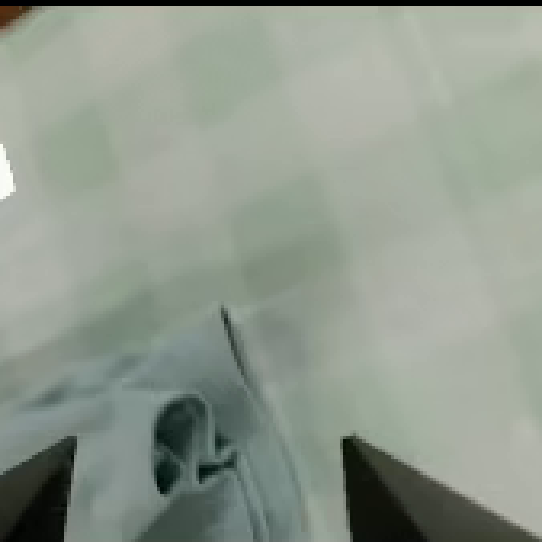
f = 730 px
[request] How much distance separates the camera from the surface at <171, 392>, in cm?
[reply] 28.2 cm
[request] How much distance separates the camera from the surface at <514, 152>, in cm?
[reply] 25.2 cm
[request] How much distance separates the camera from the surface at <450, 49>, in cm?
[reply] 26.5 cm
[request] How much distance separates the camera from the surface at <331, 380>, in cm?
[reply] 26.4 cm
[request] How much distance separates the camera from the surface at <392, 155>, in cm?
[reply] 26.8 cm
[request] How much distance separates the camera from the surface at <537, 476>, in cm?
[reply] 23.3 cm
